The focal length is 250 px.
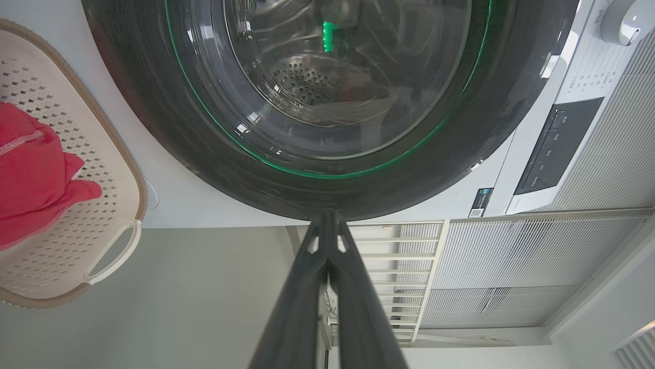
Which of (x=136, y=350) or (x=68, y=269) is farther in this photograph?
(x=136, y=350)

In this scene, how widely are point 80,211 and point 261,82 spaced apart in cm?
34.9

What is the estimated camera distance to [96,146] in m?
0.35

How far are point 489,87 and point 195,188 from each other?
1.436ft

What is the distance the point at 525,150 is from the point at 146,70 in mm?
480

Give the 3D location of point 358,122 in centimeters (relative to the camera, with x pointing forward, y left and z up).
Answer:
(34.9, -4.3, 7.7)

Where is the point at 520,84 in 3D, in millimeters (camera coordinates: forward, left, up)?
(252, -198, 97)

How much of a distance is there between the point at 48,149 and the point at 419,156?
1.419 ft

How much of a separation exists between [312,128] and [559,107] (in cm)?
31.4

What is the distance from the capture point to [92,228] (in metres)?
0.36

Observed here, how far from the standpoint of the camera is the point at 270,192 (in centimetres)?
36.5

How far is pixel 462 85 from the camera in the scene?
0.28 meters

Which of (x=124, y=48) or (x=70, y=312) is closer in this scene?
(x=124, y=48)

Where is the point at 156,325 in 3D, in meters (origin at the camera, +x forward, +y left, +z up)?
(0.561, 0.391, -0.338)

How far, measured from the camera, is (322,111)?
1.169 ft

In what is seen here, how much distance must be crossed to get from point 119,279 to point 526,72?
0.72 metres

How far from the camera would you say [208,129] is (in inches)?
12.25

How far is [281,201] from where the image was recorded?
1.226 ft

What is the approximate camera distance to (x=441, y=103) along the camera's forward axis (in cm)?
29.8

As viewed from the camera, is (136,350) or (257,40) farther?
(136,350)

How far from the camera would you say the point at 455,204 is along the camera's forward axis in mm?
404
